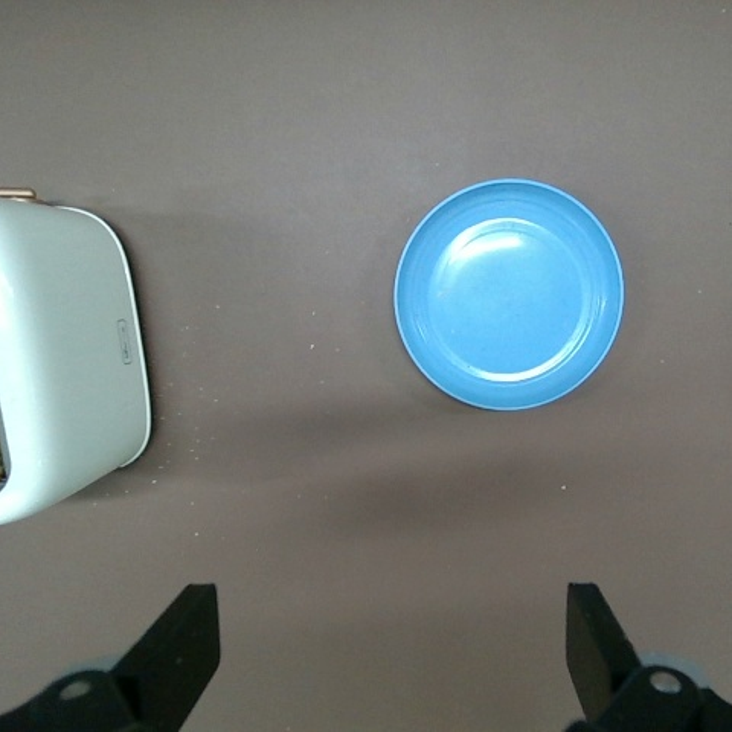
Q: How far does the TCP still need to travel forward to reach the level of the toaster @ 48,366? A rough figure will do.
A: Approximately 9 inches.
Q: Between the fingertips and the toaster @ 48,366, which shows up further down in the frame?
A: The fingertips are further down in the frame.
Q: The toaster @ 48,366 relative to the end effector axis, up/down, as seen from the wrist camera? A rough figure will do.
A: Estimate: 2 inches up.
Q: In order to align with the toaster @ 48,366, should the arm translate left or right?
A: The toaster @ 48,366? left.
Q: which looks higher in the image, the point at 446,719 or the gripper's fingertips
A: In the image, the gripper's fingertips appear higher than the point at 446,719.
